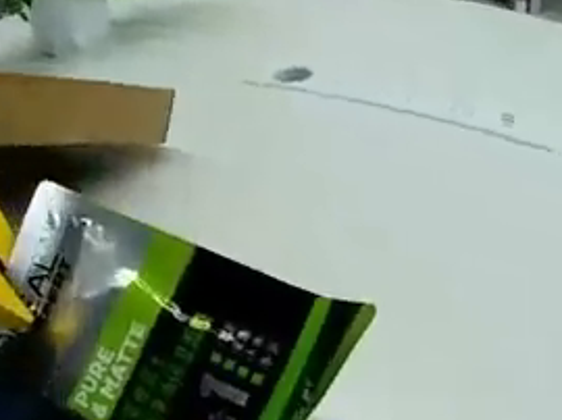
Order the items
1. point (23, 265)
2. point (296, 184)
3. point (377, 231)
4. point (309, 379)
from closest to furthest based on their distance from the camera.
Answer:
point (309, 379) < point (23, 265) < point (377, 231) < point (296, 184)

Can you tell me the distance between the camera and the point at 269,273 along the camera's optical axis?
8.54 inches

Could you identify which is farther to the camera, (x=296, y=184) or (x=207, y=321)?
(x=296, y=184)

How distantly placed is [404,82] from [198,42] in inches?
12.12

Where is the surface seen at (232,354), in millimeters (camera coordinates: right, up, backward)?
(-15, -46, -134)

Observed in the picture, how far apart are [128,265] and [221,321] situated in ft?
0.14

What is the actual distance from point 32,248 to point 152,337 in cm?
6.8

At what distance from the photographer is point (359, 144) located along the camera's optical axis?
0.31 meters

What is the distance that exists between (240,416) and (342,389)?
52 mm

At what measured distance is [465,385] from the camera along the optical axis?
0.516 ft

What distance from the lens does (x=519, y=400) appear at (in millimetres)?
148

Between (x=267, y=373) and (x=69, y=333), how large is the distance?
0.08 metres

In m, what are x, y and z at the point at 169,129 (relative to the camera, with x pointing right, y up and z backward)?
(-0.092, 0.067, -0.354)

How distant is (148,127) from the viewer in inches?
11.34

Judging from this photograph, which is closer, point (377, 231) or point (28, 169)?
point (377, 231)

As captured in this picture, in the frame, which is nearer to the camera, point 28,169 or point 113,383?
point 113,383

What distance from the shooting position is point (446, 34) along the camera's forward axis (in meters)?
0.56

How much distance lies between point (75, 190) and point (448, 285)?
252 millimetres

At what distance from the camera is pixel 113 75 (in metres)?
0.50

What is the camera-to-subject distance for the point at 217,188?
27.9 centimetres

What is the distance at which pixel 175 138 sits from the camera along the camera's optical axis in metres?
0.34

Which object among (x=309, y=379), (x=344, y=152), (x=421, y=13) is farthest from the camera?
(x=421, y=13)

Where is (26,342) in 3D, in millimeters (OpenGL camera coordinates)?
(-104, -53, -152)
